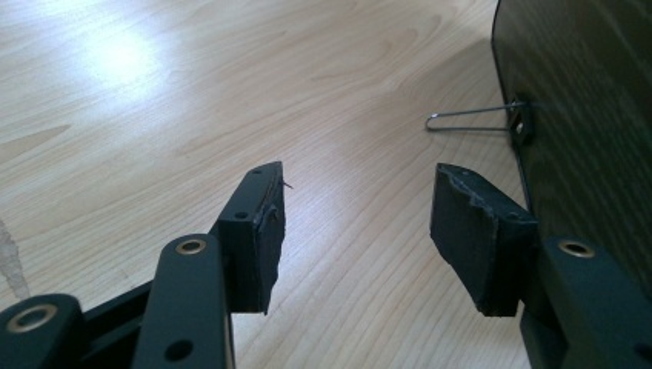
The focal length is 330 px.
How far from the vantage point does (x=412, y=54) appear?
0.303 m

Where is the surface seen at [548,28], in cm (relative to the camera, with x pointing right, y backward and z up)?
(14.9, -22.2, 10.5)

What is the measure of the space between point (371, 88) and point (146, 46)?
170 mm

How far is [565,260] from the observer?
0.064 m

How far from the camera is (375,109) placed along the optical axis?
0.252 m

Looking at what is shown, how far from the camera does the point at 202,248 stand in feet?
0.232

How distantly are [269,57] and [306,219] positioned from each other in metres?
0.143

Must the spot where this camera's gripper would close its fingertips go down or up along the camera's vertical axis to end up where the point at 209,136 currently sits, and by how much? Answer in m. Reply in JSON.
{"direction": "up", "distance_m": 0.033}

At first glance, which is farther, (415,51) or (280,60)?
(415,51)

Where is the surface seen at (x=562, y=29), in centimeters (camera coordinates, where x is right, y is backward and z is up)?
(14.6, -20.5, 9.6)

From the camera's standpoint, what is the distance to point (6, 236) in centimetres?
15.5

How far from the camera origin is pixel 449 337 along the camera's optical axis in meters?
0.168

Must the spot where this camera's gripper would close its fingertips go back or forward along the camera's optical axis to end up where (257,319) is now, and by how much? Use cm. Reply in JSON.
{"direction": "forward", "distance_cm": 4.5}

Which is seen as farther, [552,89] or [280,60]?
[280,60]

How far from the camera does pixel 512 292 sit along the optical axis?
0.075m

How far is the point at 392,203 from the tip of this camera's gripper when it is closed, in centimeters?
10.1

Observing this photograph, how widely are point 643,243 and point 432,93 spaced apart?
0.179m

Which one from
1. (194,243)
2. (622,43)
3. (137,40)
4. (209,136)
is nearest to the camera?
(194,243)

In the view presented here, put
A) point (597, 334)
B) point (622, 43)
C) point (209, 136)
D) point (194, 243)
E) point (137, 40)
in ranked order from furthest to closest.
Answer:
point (137, 40) → point (209, 136) → point (622, 43) → point (194, 243) → point (597, 334)

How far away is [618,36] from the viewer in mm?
158

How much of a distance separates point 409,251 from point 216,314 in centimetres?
15.3

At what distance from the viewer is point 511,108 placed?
0.850ft

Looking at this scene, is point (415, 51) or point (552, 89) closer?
point (552, 89)

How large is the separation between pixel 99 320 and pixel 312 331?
0.365 ft

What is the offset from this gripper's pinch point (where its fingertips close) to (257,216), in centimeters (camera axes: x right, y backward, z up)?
(-2.6, 3.4, -0.5)

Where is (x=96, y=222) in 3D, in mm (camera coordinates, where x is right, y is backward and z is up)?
(-116, -166, -19)

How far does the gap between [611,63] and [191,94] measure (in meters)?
0.239
